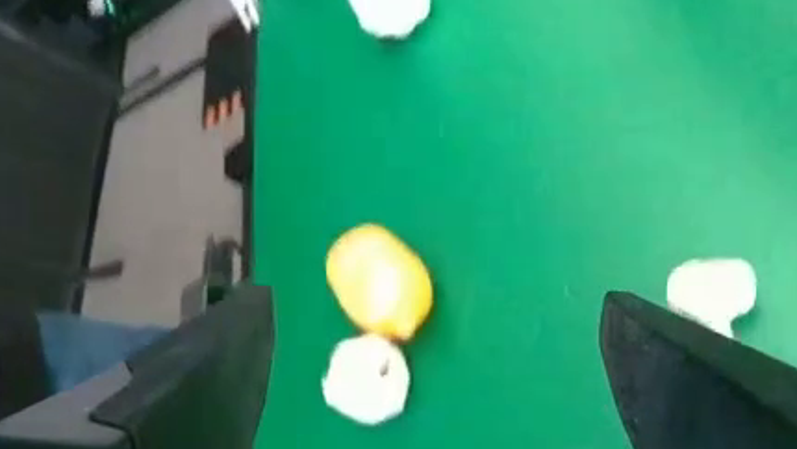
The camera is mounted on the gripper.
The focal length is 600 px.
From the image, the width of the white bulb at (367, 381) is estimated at 4.5 centimeters.
